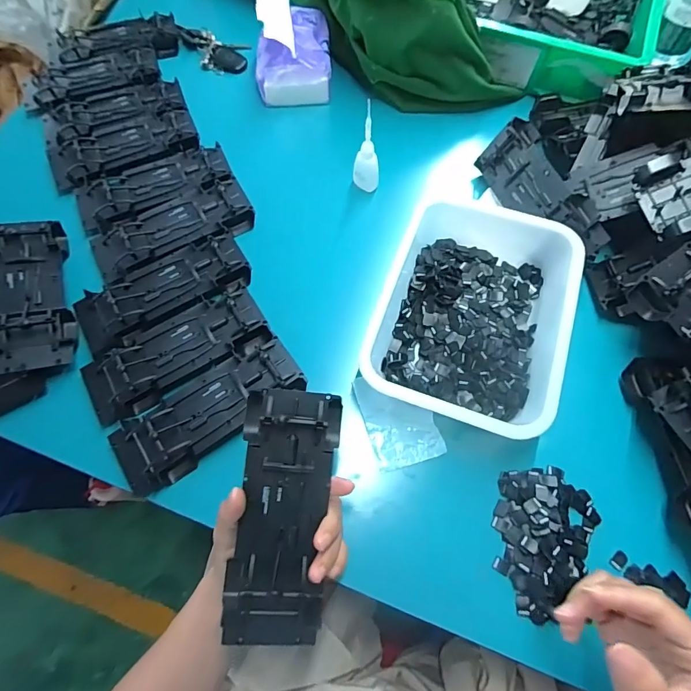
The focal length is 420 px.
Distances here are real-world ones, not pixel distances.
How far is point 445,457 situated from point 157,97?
24.29 inches

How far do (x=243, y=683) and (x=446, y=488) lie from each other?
0.292 meters

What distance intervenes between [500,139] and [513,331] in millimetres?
247

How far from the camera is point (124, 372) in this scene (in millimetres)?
430

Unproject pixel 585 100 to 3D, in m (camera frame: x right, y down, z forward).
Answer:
(0.338, -0.346, 0.598)

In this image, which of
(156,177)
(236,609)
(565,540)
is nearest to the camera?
(236,609)

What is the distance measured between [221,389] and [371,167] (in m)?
0.330

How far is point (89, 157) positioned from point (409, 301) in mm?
460

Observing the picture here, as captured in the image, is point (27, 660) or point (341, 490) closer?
point (341, 490)

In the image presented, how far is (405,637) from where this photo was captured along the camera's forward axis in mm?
603

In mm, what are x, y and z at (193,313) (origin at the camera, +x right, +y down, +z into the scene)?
(-167, -35, 468)

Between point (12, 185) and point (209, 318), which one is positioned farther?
point (12, 185)

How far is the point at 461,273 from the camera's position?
1.630 ft

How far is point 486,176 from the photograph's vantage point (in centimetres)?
55.8

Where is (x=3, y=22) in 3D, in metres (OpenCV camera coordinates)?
(-0.685, -0.647, 0.851)

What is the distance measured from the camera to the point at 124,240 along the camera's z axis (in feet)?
1.650

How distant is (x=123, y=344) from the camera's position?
0.471m

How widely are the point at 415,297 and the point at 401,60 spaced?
1.089 ft

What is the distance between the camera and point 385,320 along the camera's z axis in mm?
468

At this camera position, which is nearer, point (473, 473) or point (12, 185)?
point (473, 473)

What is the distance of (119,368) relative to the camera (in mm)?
431

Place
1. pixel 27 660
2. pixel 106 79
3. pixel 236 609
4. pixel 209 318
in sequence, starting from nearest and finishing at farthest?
pixel 236 609 < pixel 209 318 < pixel 106 79 < pixel 27 660

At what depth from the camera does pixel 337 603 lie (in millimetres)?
511
